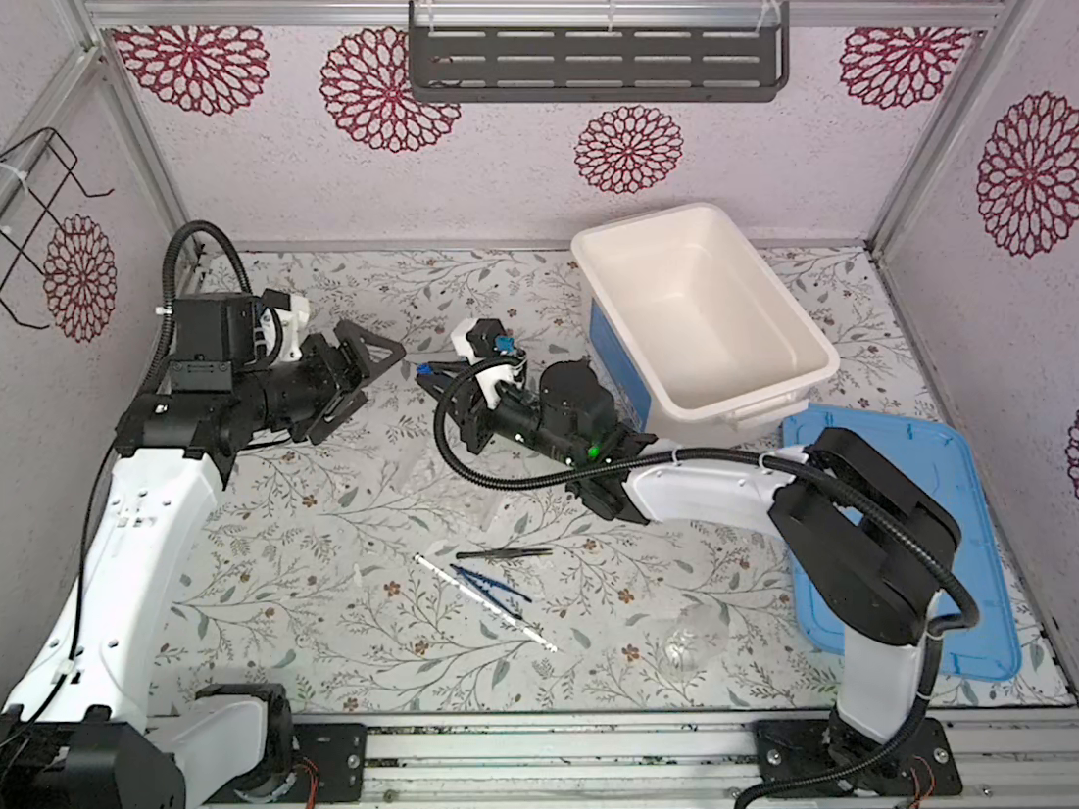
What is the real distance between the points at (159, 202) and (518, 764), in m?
0.957
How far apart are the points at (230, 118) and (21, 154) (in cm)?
32.2
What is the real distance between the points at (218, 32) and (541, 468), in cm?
73.3
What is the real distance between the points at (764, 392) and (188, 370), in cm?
61.8
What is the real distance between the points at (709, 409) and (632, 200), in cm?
49.5
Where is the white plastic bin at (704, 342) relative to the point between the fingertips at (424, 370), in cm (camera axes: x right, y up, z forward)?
39.5, 2.1, 29.5
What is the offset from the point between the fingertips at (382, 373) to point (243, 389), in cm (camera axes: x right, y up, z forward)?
-9.5, -0.2, -14.7
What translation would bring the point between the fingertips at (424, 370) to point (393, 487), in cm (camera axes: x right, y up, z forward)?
-5.6, -16.4, 13.7
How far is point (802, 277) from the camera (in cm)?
120.1
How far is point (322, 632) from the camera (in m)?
0.845
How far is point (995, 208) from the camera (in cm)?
101.5
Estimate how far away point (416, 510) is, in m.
0.936
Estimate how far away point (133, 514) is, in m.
0.482
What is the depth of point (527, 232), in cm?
126.6
